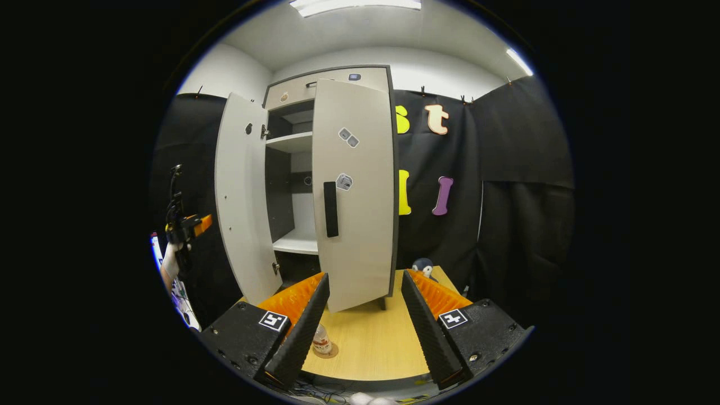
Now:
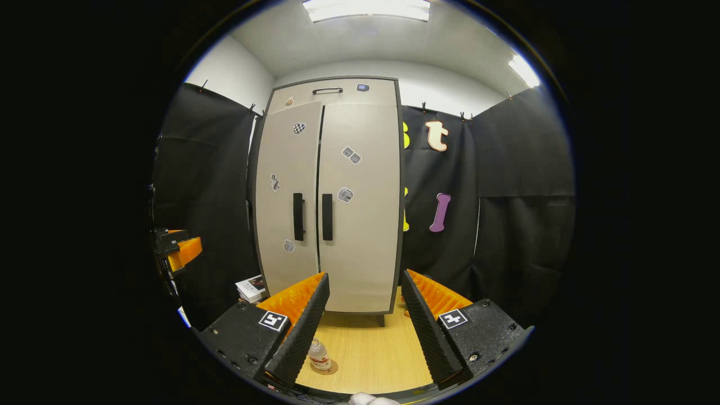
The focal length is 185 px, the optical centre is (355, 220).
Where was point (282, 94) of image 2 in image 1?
[277, 90]
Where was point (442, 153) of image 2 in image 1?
[444, 137]
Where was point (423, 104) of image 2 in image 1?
[422, 88]
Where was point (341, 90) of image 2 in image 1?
[333, 81]
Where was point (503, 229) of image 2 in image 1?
[506, 214]
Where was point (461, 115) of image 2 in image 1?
[461, 98]
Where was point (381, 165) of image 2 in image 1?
[375, 153]
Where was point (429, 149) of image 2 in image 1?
[430, 133]
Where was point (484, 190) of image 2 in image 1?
[487, 174]
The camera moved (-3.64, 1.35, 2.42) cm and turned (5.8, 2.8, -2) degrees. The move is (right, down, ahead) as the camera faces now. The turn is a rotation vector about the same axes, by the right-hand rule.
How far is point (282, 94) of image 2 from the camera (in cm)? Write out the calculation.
Same point in image 1: (277, 90)
Lens distortion: too large to triangulate
Depth ≈ 59.7 cm
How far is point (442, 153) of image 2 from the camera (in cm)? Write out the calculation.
Same point in image 1: (444, 137)
Lens distortion: too large to triangulate
Depth ≈ 113.9 cm
